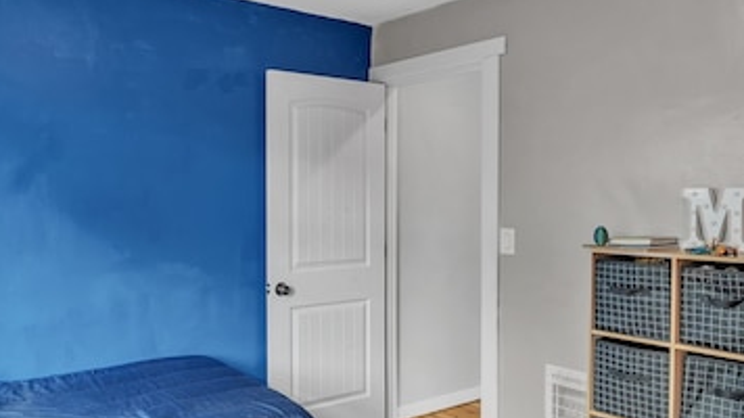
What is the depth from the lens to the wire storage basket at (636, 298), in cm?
235.7
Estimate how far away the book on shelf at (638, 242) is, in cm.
247.7
